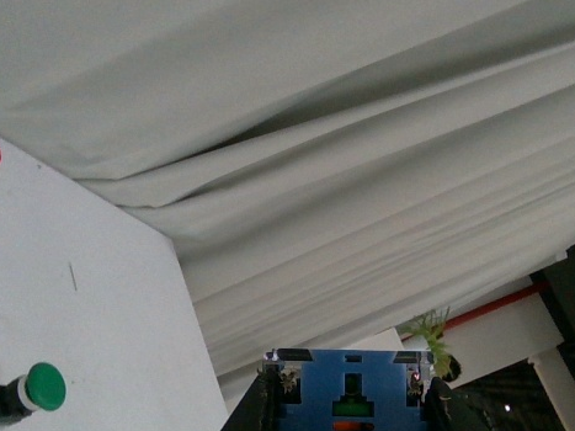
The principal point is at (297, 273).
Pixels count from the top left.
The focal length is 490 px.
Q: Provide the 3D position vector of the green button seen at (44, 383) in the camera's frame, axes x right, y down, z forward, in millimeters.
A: -192, 84, 370
